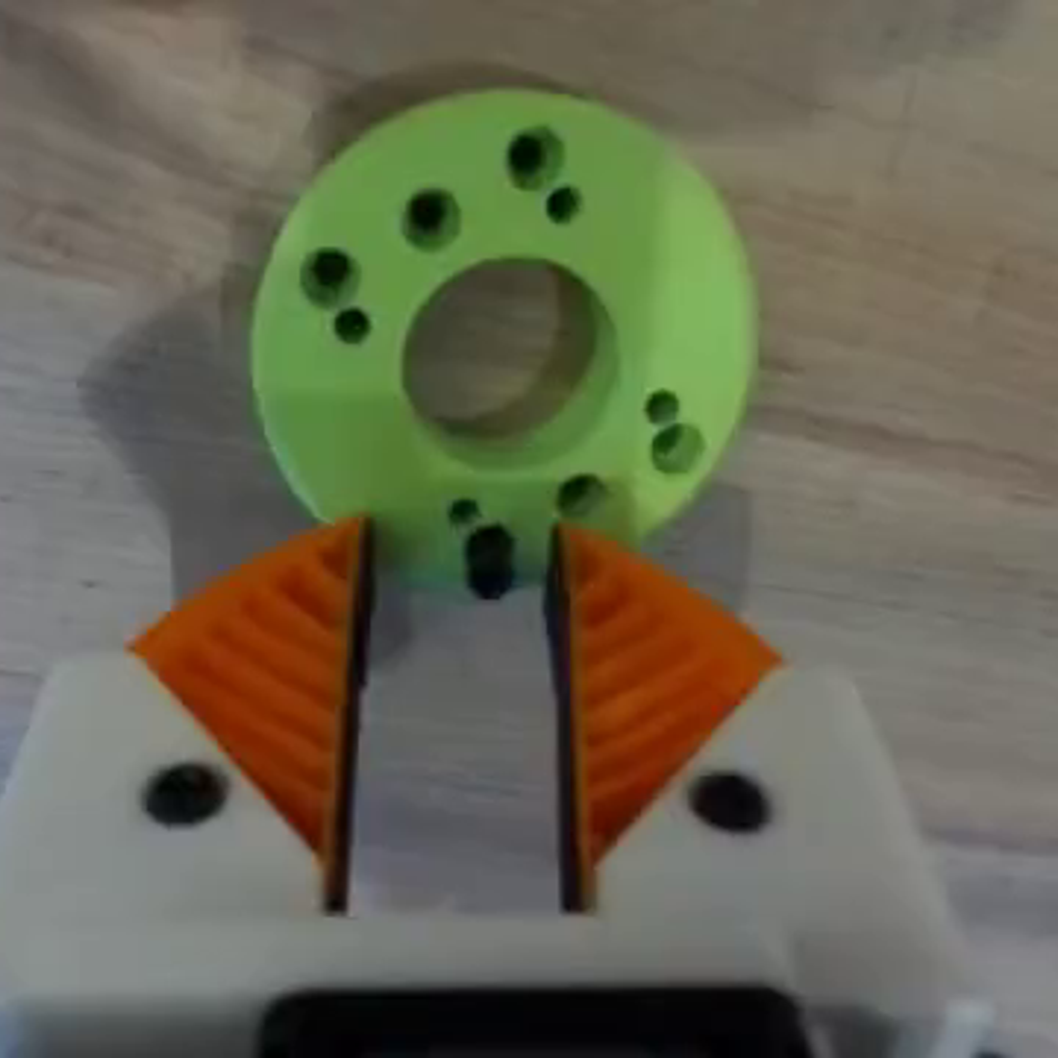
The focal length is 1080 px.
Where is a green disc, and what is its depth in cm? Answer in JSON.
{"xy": [504, 174], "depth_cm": 19.4}
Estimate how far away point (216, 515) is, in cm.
21.3
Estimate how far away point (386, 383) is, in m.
0.195
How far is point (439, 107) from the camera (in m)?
0.189
